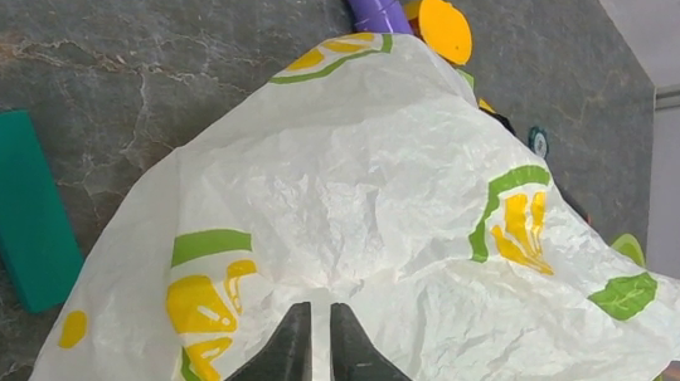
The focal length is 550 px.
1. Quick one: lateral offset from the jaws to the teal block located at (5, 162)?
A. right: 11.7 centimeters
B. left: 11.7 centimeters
B
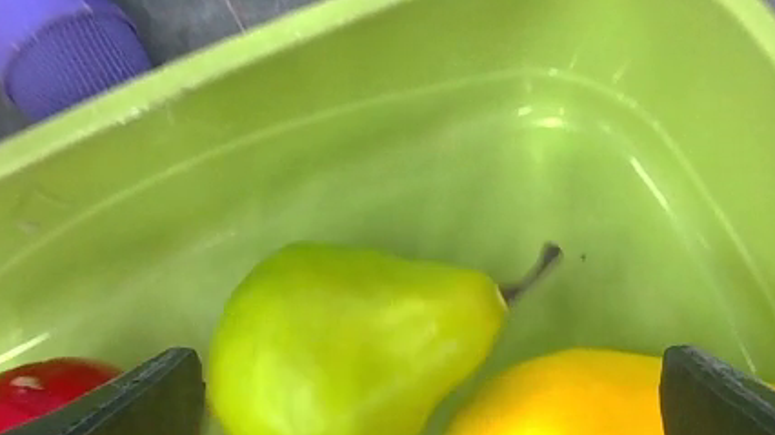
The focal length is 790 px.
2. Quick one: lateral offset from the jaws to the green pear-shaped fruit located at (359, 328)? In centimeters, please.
Left: 2.0 centimeters.
